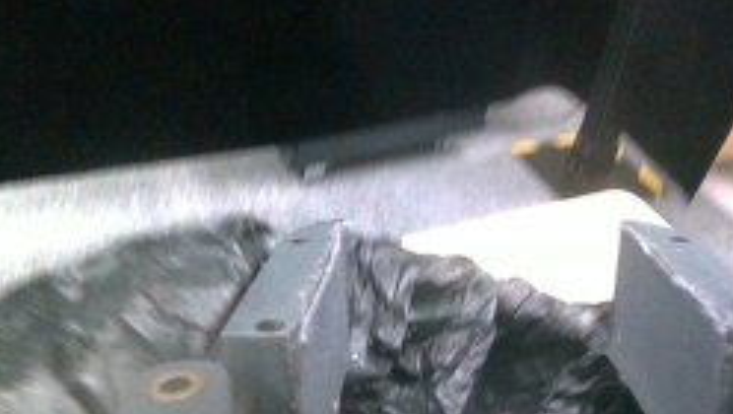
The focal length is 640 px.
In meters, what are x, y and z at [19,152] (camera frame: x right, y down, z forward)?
(-0.586, -0.092, 1.156)

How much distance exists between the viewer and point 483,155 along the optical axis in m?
1.74

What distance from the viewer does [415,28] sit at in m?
1.37

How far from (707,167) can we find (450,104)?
64.5 centimetres

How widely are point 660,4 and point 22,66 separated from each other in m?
1.25

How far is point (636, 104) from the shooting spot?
158.9 centimetres

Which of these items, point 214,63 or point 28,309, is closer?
point 28,309

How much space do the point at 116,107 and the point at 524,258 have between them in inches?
33.59

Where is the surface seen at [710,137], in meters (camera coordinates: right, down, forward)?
(0.810, -0.164, 1.440)

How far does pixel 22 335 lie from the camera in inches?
5.33

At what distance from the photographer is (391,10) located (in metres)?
1.32

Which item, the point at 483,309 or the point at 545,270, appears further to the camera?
the point at 545,270

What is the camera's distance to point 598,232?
63.8 cm

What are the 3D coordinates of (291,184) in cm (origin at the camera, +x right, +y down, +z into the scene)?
(-17.2, -5.1, 154.8)

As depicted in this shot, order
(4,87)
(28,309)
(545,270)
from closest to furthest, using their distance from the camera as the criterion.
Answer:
(28,309)
(545,270)
(4,87)

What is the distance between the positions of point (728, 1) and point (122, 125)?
1207 mm

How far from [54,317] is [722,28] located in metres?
1.47

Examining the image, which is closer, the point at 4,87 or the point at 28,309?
the point at 28,309

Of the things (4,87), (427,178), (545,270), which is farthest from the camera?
(427,178)

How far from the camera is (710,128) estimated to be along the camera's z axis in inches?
56.23

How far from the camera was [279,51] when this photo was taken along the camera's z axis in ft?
4.15

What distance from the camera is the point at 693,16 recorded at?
1.34 metres

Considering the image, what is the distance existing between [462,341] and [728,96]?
144.0 cm
